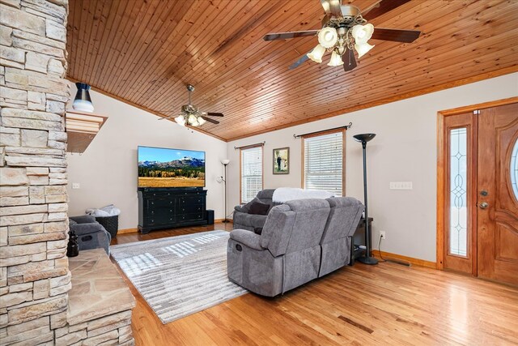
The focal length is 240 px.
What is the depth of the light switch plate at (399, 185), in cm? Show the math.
Opposite edges: (389, 185), (412, 185)
Real size ≈ 37.1 cm
Size in the image = 412 − 389 = 23 px
Depth = focal length × real size ÷ size in the image = 240 × 37.1 ÷ 23 = 387.1 cm
